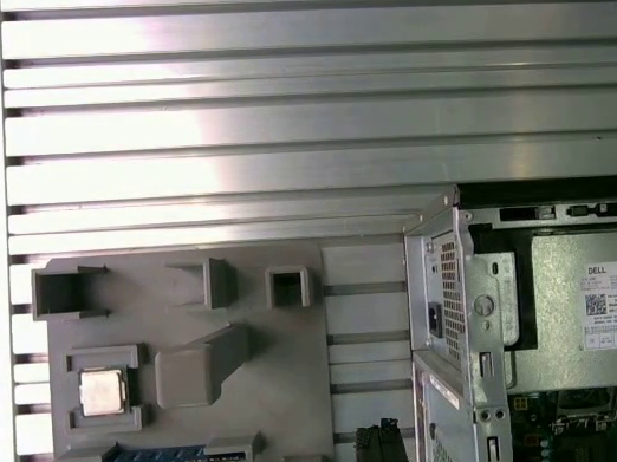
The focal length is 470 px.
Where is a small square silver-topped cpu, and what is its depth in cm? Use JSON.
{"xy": [101, 386], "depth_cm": 35.2}
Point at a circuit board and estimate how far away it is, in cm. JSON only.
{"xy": [577, 449], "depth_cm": 36.6}
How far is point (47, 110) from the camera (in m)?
0.379
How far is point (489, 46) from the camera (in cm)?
39.4
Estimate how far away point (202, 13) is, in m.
0.385
